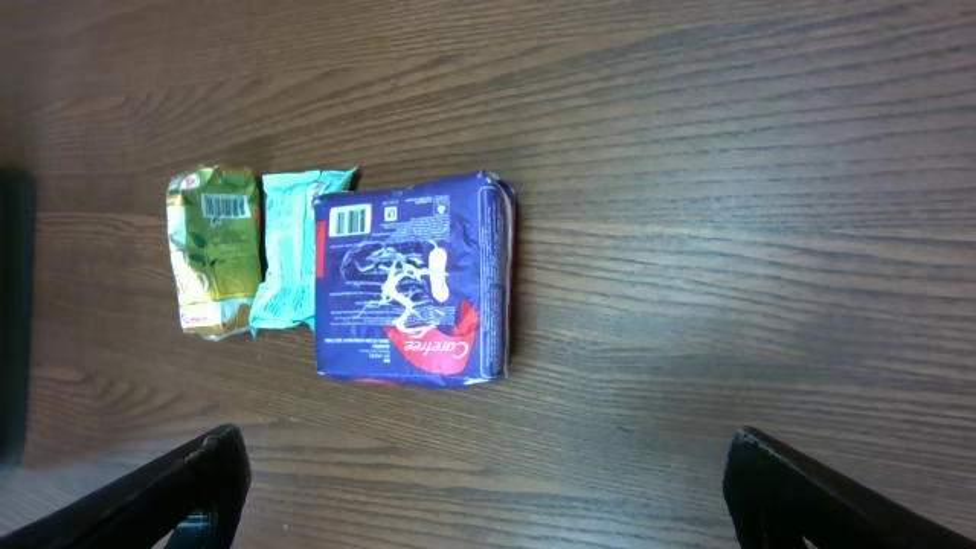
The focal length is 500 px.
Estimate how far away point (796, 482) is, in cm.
7.3
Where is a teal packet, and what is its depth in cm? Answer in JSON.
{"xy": [282, 307], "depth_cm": 36.1}
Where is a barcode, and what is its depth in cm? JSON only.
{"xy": [224, 206], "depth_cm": 34.8}
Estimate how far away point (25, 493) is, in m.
0.522
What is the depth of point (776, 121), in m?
0.275
